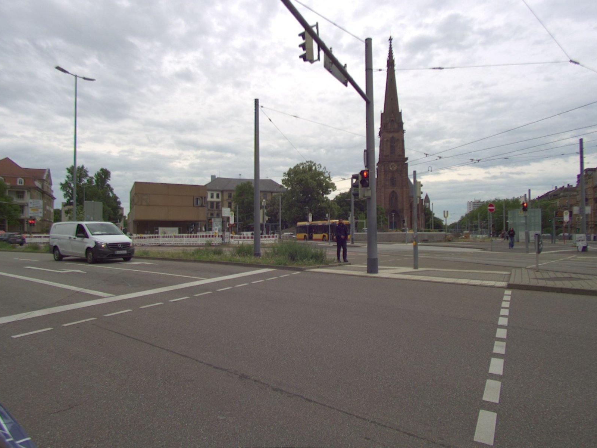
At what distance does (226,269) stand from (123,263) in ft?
19.8

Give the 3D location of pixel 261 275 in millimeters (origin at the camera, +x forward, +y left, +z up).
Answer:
(10990, 1121, -1479)

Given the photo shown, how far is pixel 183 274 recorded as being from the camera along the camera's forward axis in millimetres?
11475

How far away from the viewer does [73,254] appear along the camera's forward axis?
16894 millimetres

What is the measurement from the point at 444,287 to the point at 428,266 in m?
6.07

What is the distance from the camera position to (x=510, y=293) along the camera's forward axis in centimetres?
780

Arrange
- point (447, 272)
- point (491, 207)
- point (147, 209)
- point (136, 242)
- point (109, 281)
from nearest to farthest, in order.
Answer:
1. point (109, 281)
2. point (447, 272)
3. point (491, 207)
4. point (136, 242)
5. point (147, 209)

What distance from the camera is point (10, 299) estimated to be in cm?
770

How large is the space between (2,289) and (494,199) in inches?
1074

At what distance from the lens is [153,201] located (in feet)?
155

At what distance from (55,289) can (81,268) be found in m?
5.32

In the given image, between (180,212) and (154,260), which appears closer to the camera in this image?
(154,260)

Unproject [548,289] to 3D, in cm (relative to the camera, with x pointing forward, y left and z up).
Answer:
(801, -526, -134)

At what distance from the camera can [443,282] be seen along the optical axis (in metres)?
9.17

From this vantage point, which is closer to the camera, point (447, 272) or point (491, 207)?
point (447, 272)

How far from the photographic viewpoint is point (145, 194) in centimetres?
4681

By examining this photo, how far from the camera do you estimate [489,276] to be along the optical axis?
1002 cm

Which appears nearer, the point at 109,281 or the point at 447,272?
the point at 109,281

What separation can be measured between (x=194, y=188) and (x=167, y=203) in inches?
157

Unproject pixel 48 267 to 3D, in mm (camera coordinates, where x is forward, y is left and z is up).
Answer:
(14385, 9858, -1667)

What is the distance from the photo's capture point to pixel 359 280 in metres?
9.74

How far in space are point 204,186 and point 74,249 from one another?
3409cm

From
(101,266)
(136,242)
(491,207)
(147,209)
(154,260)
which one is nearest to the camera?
(101,266)
